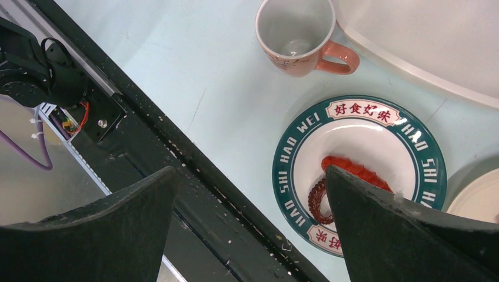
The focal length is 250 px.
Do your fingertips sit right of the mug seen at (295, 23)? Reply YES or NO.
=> NO
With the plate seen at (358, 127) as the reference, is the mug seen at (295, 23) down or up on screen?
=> up
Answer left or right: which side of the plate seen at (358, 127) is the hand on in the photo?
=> left
